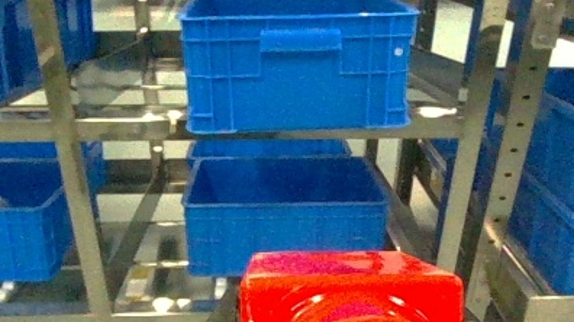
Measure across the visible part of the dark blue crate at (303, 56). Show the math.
True size ≈ 30.1 cm
Opposite edges: (184, 60), (407, 54)
Size in the image = sqrt((407 - 184)^2 + (60 - 54)^2) = 223 px
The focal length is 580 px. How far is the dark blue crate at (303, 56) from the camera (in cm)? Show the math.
Distance from the camera = focal length * true size / size in the image = 580 * 30.1 / 223 = 78.3 cm
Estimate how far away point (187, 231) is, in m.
1.17
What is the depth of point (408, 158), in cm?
169.4
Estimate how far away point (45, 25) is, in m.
0.83
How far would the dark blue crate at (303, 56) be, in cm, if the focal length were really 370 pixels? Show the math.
Distance from the camera = focal length * true size / size in the image = 370 * 30.1 / 223 = 49.9 cm
